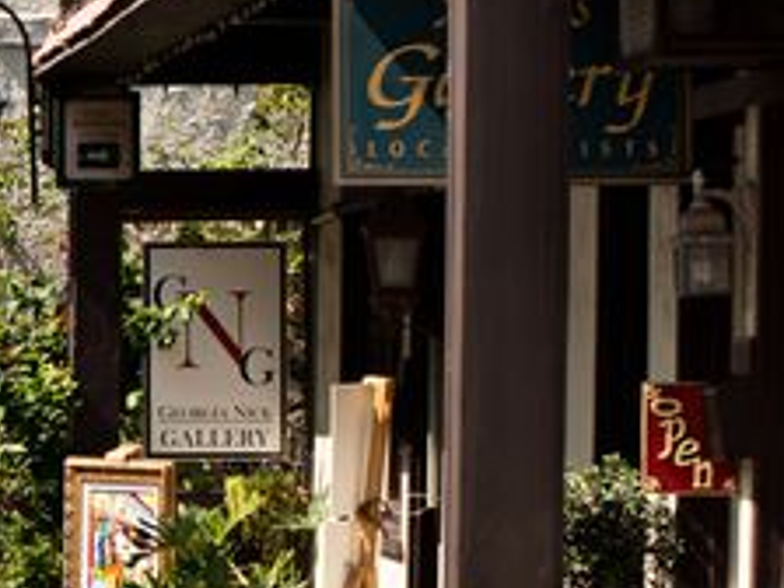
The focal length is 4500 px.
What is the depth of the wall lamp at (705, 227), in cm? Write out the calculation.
Opposite edges: (702, 172), (687, 300)
True size ≈ 37.6 cm
Size in the image = sqrt((702 - 687)^2 + (300 - 172)^2) = 129 px
Distance from the camera = focal length * true size / size in the image = 4500 * 37.6 / 129 = 1311.6 cm
